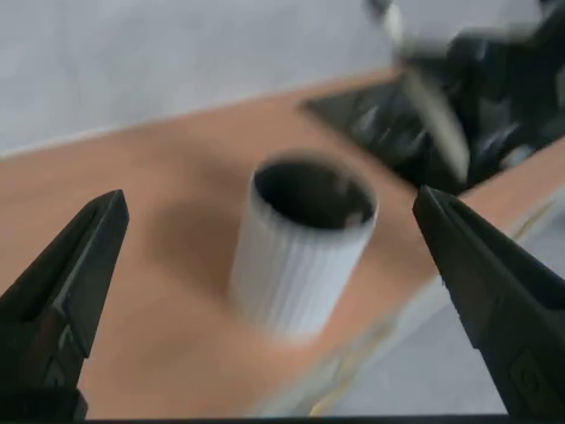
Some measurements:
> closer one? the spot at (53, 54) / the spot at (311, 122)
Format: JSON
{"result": "spot at (53, 54)"}
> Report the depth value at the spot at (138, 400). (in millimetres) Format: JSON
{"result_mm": 420}
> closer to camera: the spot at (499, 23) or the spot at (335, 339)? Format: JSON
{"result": "spot at (335, 339)"}
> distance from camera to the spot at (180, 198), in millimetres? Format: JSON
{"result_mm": 671}
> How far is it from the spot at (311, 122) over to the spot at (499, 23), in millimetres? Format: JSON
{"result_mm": 1029}
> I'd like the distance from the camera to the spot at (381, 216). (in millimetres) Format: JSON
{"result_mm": 743}
